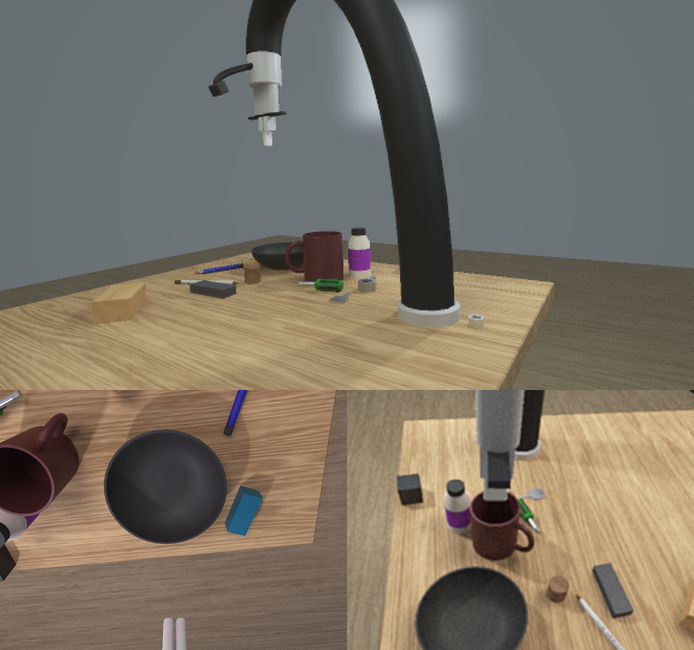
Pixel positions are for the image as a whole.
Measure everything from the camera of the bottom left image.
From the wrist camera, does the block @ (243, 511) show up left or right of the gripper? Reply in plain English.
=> With respect to the fingers, the block @ (243, 511) is located on the right.
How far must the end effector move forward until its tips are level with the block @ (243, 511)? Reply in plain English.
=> For the fingertips to be even with the block @ (243, 511), the arm must advance 25.8 cm.
